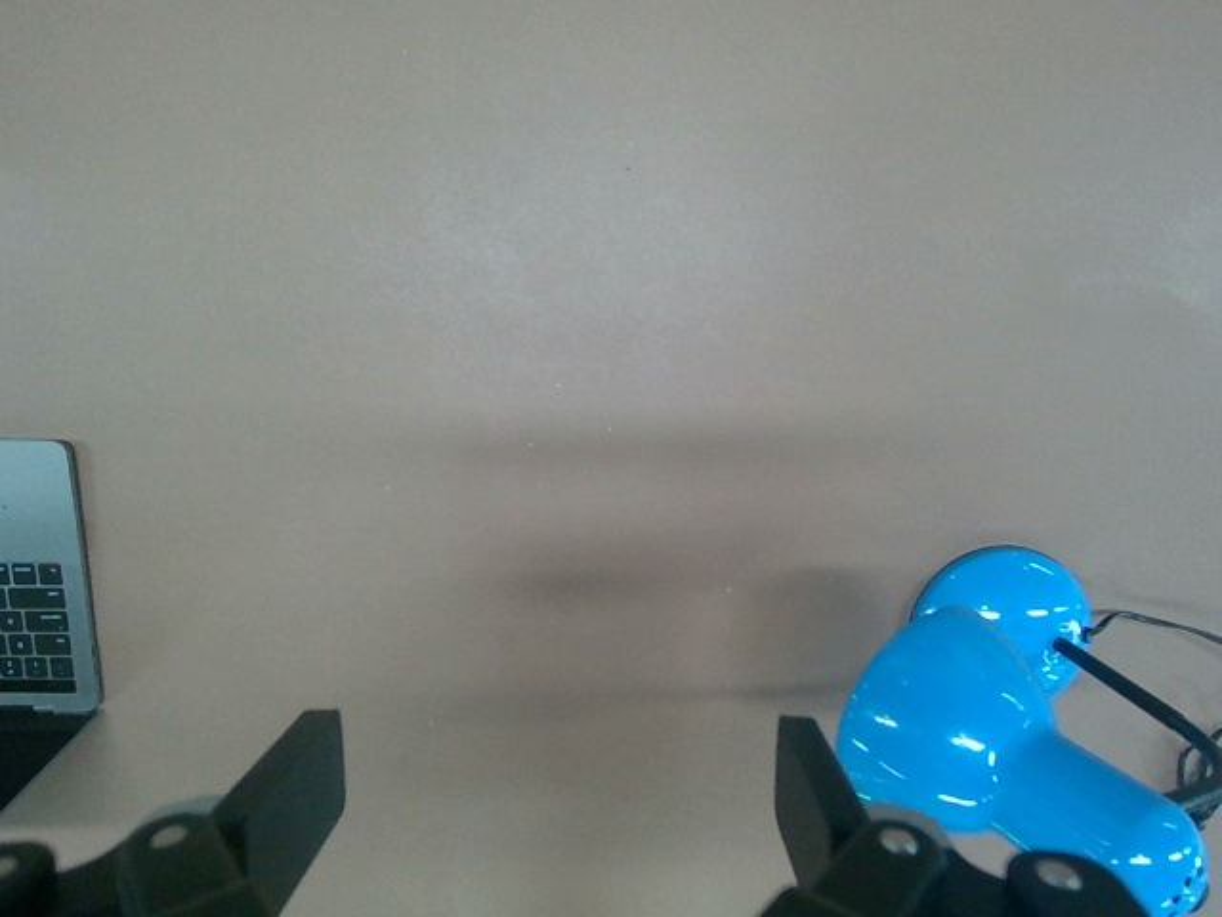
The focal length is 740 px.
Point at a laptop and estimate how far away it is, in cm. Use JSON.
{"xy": [48, 644], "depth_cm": 55.4}
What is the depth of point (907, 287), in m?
0.533
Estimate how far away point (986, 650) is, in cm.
35.6
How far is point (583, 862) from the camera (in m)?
0.607
